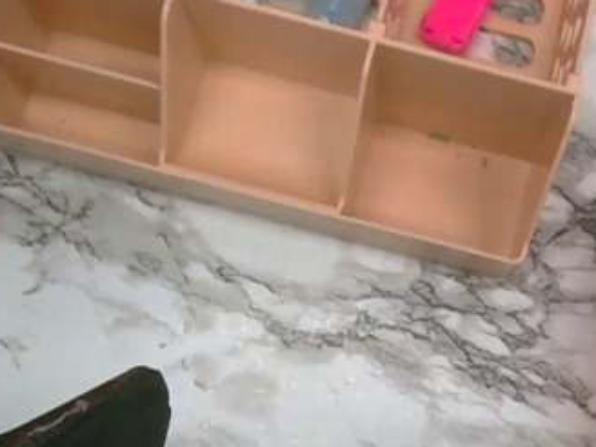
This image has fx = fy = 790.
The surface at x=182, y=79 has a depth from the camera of 356mm.
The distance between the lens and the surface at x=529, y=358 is 360mm.
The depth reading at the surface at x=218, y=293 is 383mm.
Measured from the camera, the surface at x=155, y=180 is 377mm away.
